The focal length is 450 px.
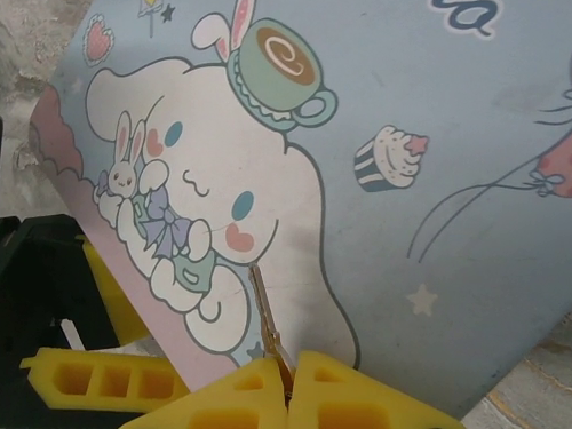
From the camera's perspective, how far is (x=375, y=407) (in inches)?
2.81

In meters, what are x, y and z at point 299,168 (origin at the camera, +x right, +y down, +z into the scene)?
(0.003, -0.011, 0.105)

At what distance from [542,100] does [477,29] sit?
1.9 centimetres

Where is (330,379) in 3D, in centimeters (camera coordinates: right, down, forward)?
(0.8, 3.0, 8.2)

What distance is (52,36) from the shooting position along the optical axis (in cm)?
31.1

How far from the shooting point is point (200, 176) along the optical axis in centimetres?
12.0

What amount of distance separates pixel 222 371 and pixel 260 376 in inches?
1.24

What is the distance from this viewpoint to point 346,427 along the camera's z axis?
0.240ft

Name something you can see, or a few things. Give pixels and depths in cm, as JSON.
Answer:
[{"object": "thin brass key", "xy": [269, 320], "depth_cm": 10.3}]

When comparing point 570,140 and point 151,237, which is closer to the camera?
point 570,140

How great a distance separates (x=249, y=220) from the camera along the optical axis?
0.111m

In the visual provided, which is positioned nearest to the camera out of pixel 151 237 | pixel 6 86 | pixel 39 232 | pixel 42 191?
pixel 151 237

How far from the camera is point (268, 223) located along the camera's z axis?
10.8 centimetres

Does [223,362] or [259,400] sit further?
[223,362]

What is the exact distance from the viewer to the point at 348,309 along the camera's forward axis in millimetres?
98

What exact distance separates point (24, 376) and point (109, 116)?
0.258ft

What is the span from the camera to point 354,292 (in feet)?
0.320
